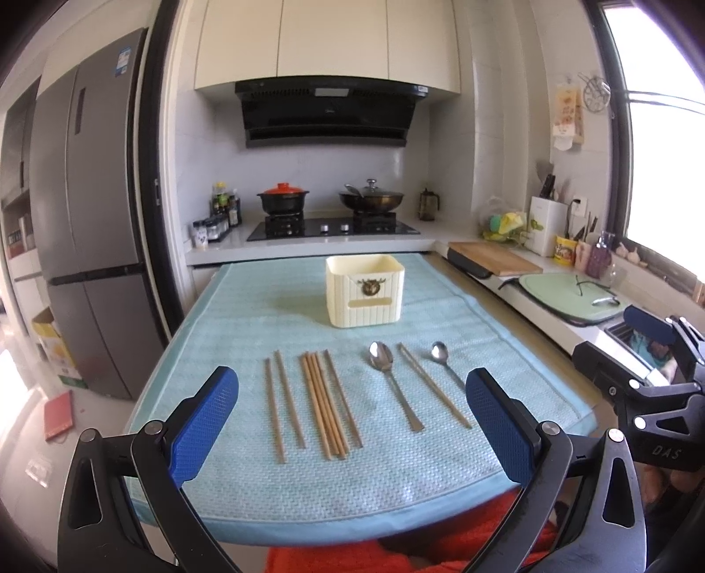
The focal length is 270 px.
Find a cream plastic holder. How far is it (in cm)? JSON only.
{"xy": [363, 285], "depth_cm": 55.2}
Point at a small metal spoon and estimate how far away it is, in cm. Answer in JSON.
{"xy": [439, 351], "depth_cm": 48.3}
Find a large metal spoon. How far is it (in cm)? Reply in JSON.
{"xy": [380, 355], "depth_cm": 47.7}
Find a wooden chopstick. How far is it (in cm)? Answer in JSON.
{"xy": [422, 373], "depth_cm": 45.4}
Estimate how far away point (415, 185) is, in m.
1.530
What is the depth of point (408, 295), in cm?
73.7
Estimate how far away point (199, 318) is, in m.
0.604
